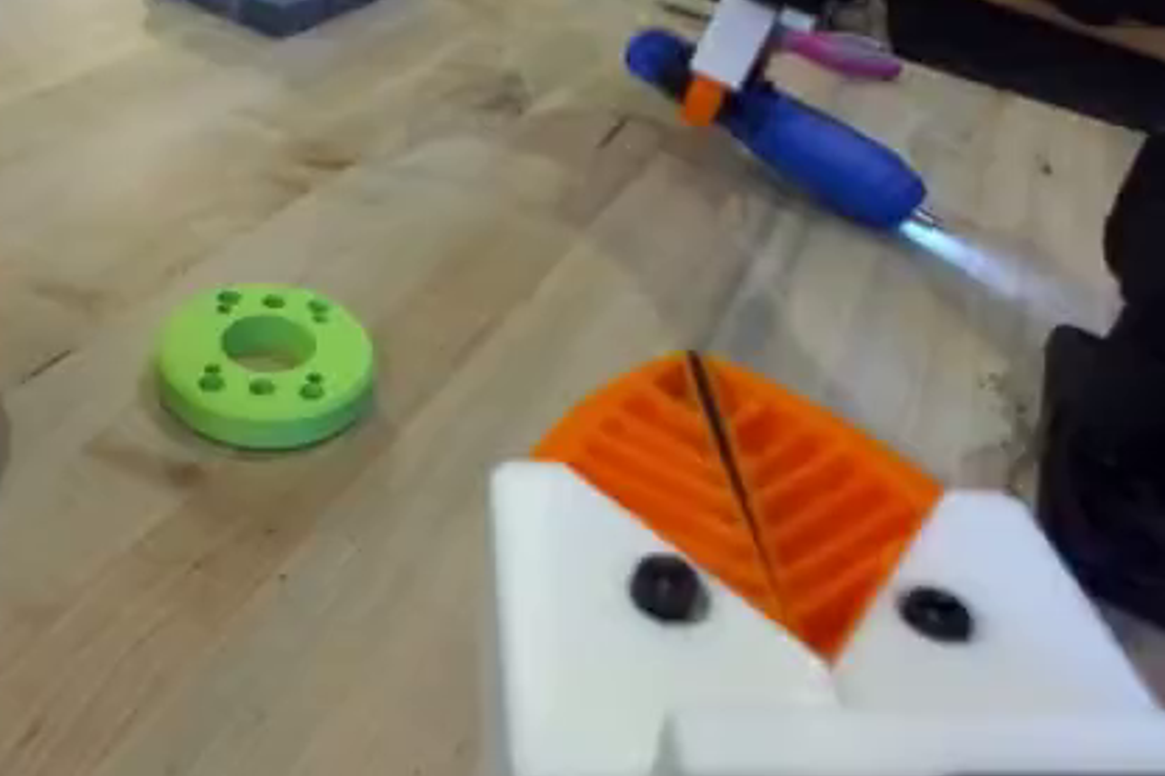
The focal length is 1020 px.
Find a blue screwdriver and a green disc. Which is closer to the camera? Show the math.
Blue screwdriver: pixel (847, 169), depth ≈ 61.4 cm
Green disc: pixel (267, 354), depth ≈ 43.1 cm
Compare the depths: 43.1 < 61.4
Closer to the camera: green disc
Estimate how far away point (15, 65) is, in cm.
61.7
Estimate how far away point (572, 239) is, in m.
0.557
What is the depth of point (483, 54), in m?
0.747
